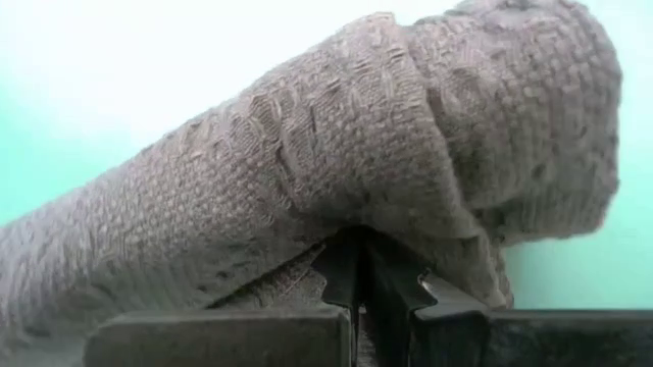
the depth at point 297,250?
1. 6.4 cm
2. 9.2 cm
2
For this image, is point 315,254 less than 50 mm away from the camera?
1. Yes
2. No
2
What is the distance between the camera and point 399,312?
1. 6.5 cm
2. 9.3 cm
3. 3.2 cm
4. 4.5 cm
1
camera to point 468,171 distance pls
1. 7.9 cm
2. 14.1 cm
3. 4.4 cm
1
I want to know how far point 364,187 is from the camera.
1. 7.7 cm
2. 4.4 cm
1
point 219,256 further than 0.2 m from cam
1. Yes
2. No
2
